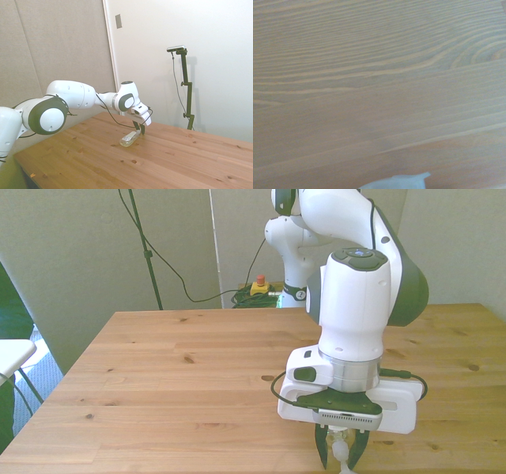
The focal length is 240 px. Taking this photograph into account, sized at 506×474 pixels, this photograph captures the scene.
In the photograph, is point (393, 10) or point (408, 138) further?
point (393, 10)

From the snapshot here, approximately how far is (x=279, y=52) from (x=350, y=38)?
0.051 meters

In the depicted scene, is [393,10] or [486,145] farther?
[393,10]

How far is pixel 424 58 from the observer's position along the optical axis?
17.0cm

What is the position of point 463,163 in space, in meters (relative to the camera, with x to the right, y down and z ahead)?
(0.054, 0.042, 0.151)

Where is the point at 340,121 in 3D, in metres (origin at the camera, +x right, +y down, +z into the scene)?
(-0.025, 0.016, 0.159)

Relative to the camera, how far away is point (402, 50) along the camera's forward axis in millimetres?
172

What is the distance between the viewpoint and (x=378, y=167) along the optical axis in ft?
0.495

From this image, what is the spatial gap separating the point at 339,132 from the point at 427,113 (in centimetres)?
6.0

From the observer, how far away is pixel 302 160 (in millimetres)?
153

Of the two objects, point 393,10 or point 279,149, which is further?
point 393,10

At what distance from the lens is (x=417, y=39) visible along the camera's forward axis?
6.84 inches

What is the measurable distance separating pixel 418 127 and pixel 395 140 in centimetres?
1.7

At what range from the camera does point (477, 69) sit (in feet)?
0.548

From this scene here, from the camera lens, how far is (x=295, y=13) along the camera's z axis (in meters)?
0.181

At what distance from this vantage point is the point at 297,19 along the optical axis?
0.180 metres

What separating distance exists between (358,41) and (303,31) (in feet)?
0.135

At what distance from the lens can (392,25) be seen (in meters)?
0.177

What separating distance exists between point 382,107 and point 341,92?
0.031 m

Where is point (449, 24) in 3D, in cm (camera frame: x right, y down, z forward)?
(5.2, -5.4, 17.6)

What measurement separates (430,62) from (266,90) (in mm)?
115
